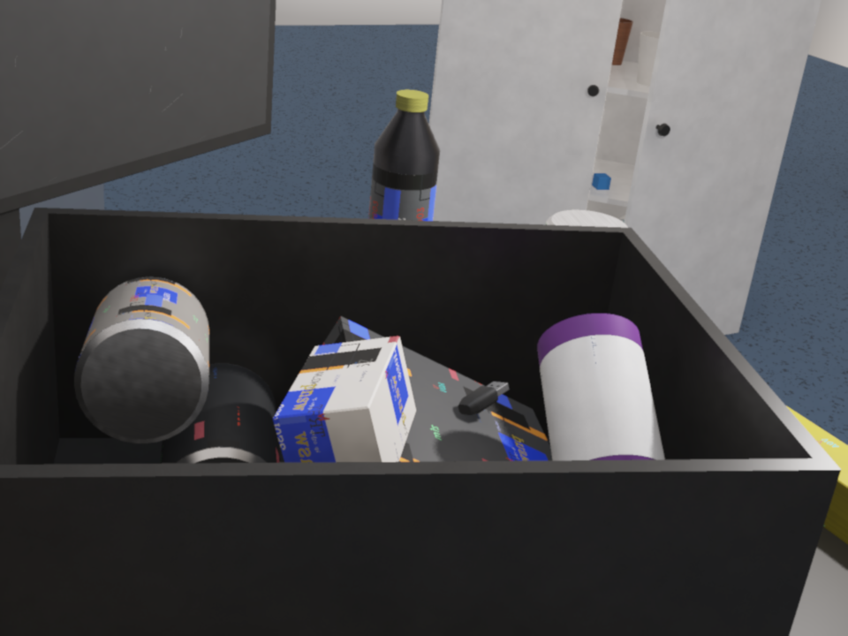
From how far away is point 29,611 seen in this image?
0.479 meters

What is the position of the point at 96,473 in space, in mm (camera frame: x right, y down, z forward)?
(-134, 64, 456)

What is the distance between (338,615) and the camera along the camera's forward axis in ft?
1.665

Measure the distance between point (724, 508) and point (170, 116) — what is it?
1.951 ft

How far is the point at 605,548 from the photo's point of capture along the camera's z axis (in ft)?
1.690

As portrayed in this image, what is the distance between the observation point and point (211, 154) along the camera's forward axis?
11.738 feet

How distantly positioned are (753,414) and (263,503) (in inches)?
10.44

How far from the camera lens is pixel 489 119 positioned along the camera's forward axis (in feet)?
8.805

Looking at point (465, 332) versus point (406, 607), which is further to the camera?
point (465, 332)

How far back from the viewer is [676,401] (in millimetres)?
678

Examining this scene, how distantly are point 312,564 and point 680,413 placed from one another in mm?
277

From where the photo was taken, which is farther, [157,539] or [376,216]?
[376,216]

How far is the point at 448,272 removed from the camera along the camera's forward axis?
30.04 inches

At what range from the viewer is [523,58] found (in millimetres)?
2604

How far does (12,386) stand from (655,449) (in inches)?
13.53

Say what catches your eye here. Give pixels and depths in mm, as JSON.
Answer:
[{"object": "bottle", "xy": [405, 163], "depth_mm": 1042}, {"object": "plug", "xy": [481, 397], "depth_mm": 674}]

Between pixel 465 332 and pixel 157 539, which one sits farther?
pixel 465 332

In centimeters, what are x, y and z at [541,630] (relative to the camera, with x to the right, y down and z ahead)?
(5.6, 14.9, 53.2)
